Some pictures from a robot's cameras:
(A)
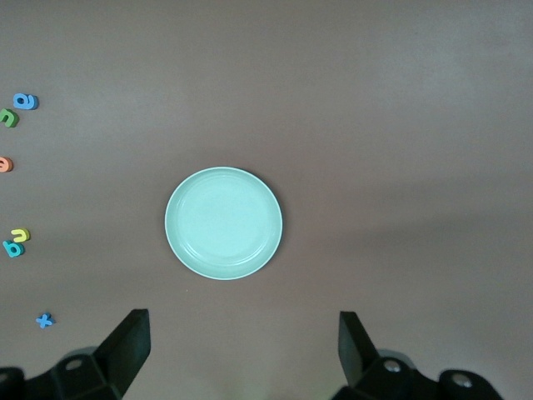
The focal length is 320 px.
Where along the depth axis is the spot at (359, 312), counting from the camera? The camera's distance to the spot at (359, 312) comes out to 60.6 cm.
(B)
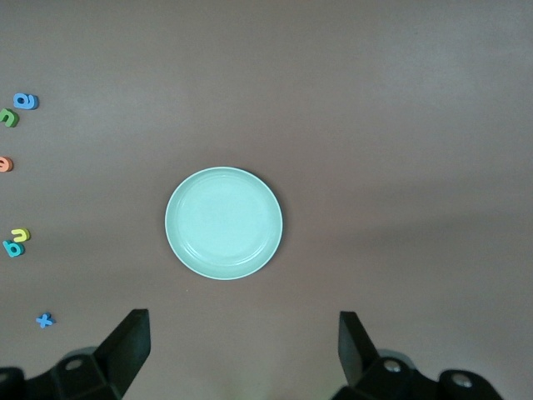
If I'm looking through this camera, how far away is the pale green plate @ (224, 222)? From the lens, the pale green plate @ (224, 222) is about 56.6 cm away.
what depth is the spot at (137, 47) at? Measured from the camera, the spot at (137, 47) is 51.2 cm away.
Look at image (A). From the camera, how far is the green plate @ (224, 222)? The depth of the green plate @ (224, 222) is 56.6 cm.
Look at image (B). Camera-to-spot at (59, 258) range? The depth of the spot at (59, 258) is 58.5 cm.
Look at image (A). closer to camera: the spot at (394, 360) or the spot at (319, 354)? Depth-wise, of the spot at (394, 360) and the spot at (319, 354), the nearer is the spot at (394, 360).
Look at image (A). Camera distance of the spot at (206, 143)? The distance between the lens and the spot at (206, 143) is 54.3 cm.
